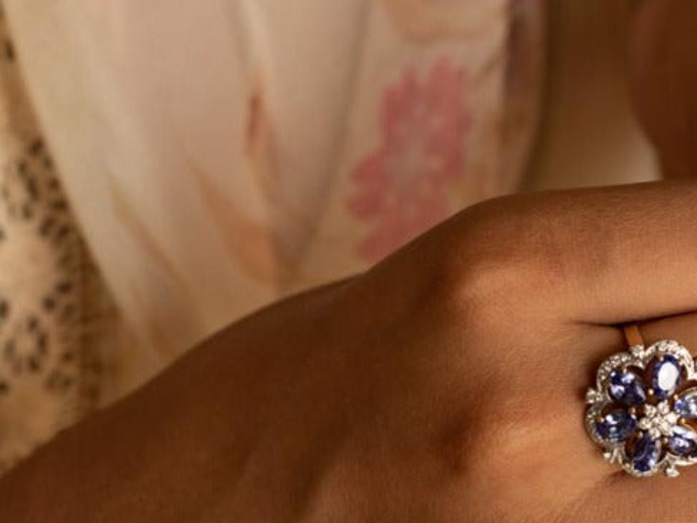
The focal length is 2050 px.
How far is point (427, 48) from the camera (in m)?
0.43
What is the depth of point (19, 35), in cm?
35.9
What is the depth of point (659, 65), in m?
0.41
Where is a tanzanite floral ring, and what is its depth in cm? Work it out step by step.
Location: (653, 407)
Endpoints: (636, 325), (670, 476)
Size in the image = √((670 − 636)² + (476 − 325)²) = 155 px
Actual size ≈ 2.2 cm
Distance from the camera = focal length × actual size / size in the image = 2050 × 2.2 / 155 = 29.1 cm
